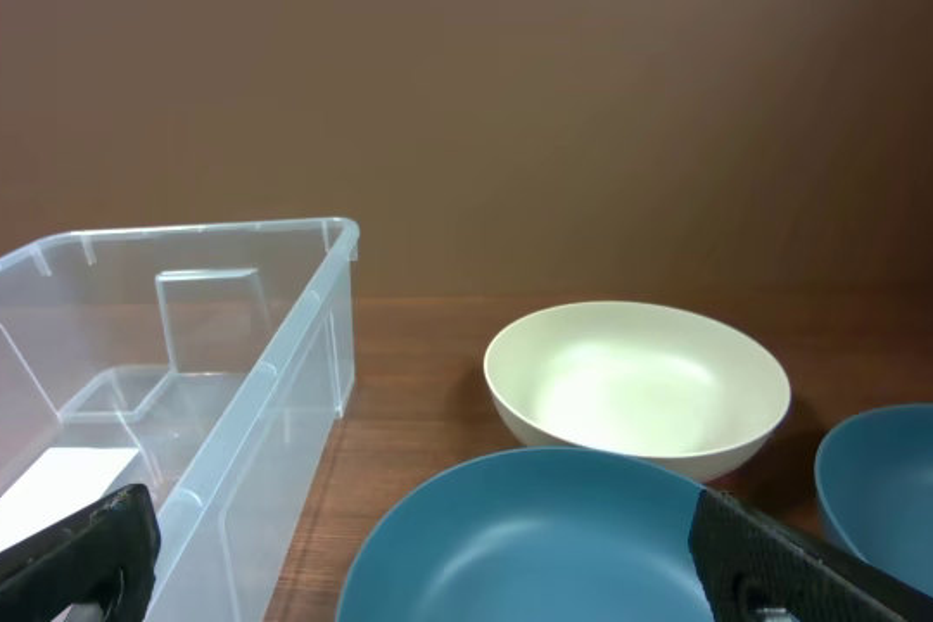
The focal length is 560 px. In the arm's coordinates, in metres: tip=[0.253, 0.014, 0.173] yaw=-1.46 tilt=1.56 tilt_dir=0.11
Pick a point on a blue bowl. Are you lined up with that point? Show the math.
Blue bowl: pixel (906, 460)
Going straight down, the gripper lands: below the image
Error right in the image: about 0.263 m
Error up in the image: about 0.189 m
Image right, in the arm's axes = (cos(yaw), sin(yaw)) = (cos(-1.46), sin(-1.46)) = (0.111, -0.994)
Image up, in the arm's axes = (-sin(yaw), cos(yaw)) = (0.994, 0.111)
Move = error right * image right + error up * image up = 0.263 * (0.111, -0.994) + 0.189 * (0.994, 0.111) = (0.217, -0.240) m
New position = tip + move = (0.253, 0.014) + (0.217, -0.240) = (0.470, -0.226) m
Length of the move = sqrt(0.217^2 + (-0.240)^2) = 0.324 m
Lined up (within 0.02 m)? 0.324 >= 0.02, so no
